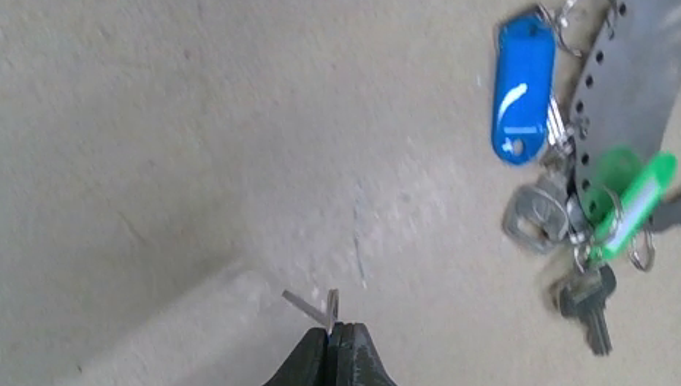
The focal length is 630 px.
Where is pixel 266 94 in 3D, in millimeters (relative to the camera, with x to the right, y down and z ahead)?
(-20, -27, 179)

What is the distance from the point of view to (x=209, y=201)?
0.580 ft

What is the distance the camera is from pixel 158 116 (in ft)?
0.55

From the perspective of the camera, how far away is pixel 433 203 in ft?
0.68

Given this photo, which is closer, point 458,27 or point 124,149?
point 124,149

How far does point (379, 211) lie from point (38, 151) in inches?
3.84

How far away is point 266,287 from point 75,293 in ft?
0.17

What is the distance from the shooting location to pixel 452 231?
0.701 ft

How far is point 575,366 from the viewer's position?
0.25 metres

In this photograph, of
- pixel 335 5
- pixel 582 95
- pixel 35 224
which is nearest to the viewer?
pixel 35 224

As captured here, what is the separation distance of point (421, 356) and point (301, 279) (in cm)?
5.5

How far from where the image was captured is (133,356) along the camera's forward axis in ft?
0.57

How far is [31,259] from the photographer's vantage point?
16.0cm

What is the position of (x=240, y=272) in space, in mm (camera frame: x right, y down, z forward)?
(-29, 23, 183)

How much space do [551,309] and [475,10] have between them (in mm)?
117

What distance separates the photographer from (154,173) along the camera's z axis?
170 millimetres

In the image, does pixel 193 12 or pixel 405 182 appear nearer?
pixel 193 12

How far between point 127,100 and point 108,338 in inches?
2.51

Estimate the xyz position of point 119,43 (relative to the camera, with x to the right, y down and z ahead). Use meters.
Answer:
(-0.055, -0.037, 0.162)

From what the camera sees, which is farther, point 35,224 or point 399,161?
point 399,161

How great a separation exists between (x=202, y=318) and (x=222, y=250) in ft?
0.07

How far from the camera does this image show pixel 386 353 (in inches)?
8.23

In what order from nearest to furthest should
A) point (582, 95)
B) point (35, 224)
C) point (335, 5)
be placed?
point (35, 224), point (335, 5), point (582, 95)
